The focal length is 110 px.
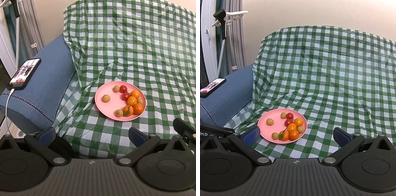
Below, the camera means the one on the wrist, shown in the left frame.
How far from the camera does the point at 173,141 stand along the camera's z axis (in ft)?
0.24

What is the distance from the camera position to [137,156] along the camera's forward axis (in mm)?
63

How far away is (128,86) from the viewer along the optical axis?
0.47m

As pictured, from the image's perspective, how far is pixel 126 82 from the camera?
1.562ft

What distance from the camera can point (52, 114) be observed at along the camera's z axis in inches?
13.00

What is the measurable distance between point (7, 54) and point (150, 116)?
1.20 metres

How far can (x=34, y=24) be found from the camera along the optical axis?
72.2cm

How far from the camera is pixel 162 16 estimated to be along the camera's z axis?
509 millimetres

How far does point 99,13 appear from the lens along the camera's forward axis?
1.851ft

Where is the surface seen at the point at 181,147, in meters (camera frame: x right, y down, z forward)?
(0.070, 0.040, 0.067)

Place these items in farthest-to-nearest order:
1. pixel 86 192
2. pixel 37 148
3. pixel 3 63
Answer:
1. pixel 3 63
2. pixel 37 148
3. pixel 86 192

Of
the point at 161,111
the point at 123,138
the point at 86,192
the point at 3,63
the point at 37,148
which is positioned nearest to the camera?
the point at 86,192

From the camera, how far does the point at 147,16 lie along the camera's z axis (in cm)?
53.2

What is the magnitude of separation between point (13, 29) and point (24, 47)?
199 millimetres

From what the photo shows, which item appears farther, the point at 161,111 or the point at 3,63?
the point at 3,63

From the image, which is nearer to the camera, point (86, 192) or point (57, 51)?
point (86, 192)

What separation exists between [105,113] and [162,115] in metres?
0.23

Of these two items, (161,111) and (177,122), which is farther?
(161,111)

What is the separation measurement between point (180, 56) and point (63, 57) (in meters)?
0.71

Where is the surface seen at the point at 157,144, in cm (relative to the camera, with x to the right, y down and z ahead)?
(5.0, 3.8, 7.8)

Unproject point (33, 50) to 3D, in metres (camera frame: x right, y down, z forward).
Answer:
(-0.514, -0.384, 0.735)

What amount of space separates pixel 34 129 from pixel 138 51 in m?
0.66

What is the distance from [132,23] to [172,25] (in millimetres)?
302
